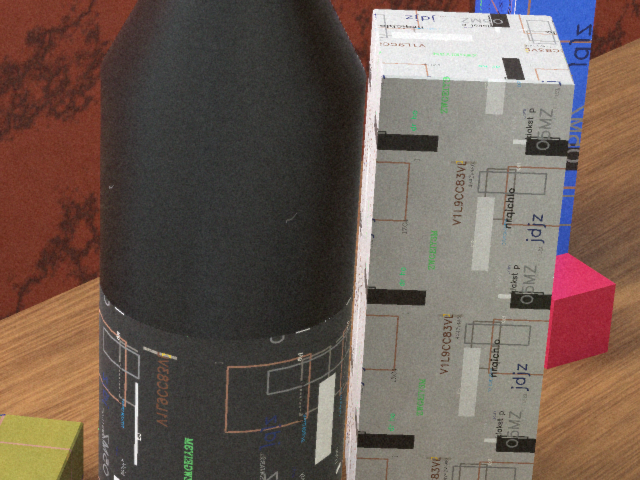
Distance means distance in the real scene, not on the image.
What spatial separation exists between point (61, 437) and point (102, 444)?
13.3cm

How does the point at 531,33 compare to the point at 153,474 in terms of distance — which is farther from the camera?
the point at 531,33

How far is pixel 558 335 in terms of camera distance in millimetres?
1010

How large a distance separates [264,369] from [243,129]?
88mm

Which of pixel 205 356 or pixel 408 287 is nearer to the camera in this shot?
pixel 205 356

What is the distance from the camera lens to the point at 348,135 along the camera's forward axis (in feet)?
2.289

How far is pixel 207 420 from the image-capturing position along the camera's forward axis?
0.719 meters

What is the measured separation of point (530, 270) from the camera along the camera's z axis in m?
0.821

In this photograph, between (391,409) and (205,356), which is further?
(391,409)

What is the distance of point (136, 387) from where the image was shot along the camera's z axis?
2.379 ft

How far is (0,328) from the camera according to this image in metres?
1.025

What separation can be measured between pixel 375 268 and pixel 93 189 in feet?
2.061

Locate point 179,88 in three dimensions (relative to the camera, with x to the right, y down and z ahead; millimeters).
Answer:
(-44, -48, 674)

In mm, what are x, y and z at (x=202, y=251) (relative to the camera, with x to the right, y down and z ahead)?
(-38, 4, 692)

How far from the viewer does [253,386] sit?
2.345ft

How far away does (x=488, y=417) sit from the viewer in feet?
2.786

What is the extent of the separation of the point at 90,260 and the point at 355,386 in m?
0.591

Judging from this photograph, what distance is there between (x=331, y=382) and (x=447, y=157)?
110 millimetres

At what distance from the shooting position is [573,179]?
3.480 ft

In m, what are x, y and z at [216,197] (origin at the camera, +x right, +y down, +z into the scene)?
(-0.033, -0.014, 0.683)
